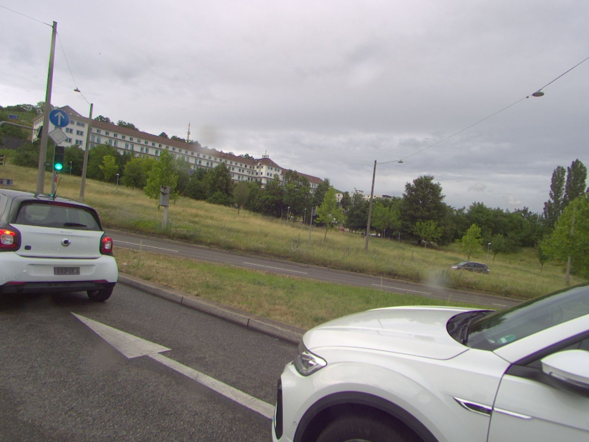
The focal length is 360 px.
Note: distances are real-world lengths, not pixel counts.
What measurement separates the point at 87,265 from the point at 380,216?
6274 centimetres

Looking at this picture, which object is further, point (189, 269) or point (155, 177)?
point (155, 177)

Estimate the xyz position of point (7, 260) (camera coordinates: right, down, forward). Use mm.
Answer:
(-3555, 473, 4732)

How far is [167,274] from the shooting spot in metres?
8.53

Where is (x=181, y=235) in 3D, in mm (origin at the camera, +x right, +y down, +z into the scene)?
(-6360, 830, 21037)

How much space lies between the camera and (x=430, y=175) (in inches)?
2972

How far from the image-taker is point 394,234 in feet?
245

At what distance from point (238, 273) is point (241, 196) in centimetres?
5418

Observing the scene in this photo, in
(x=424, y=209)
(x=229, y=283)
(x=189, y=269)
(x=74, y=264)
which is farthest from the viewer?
(x=424, y=209)

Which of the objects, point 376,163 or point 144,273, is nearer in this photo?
point 144,273

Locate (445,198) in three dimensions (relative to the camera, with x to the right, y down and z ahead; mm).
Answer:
(31955, -4529, 75208)

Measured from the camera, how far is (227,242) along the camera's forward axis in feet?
70.1

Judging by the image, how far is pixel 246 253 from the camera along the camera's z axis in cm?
2055

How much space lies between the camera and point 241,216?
65248 millimetres

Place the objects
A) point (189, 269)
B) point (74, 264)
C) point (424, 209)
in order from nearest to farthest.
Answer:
point (74, 264) → point (189, 269) → point (424, 209)

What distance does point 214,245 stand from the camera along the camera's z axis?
21.0 meters

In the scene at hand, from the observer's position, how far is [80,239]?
5347 millimetres

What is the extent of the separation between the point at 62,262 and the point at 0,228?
770mm

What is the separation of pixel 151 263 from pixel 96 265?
5.12 m

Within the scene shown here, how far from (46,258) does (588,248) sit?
31.7 meters

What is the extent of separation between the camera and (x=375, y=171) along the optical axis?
42469 mm

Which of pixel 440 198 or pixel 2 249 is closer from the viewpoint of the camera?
pixel 2 249

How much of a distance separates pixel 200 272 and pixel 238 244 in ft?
35.5
